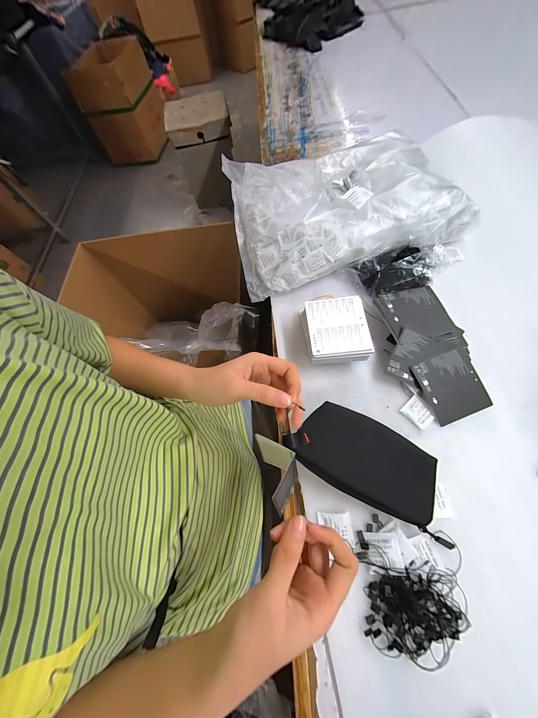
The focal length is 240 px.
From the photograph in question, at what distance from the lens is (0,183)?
1.710 m

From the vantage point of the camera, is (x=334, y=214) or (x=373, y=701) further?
(x=334, y=214)

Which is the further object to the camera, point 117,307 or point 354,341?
point 117,307

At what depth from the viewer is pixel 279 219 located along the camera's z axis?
0.469m

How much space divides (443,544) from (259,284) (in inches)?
19.12

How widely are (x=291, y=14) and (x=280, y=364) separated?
7.636ft

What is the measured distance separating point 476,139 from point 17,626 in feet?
4.006

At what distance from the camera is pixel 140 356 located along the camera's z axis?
0.317 meters

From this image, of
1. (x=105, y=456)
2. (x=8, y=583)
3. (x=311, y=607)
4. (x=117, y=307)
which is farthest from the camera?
(x=117, y=307)

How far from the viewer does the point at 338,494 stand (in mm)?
332

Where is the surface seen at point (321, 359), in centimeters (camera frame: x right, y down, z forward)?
(8.3, 0.1, 37.4)

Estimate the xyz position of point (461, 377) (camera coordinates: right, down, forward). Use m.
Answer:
(0.299, 0.029, 0.368)

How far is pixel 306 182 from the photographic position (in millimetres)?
514

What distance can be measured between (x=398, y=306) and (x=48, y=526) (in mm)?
497

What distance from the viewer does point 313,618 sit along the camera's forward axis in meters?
0.172

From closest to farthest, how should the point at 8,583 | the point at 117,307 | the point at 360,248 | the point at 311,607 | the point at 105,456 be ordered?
the point at 8,583 → the point at 311,607 → the point at 105,456 → the point at 360,248 → the point at 117,307

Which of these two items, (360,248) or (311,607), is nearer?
(311,607)

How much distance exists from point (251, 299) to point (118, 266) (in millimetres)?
849

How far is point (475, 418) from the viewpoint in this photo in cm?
35.7

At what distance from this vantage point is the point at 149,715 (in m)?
0.186

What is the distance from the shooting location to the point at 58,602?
15.5 cm

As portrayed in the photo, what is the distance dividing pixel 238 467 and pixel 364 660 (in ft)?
0.808

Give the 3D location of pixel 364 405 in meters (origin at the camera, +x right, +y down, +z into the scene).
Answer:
(0.154, 0.074, 0.380)
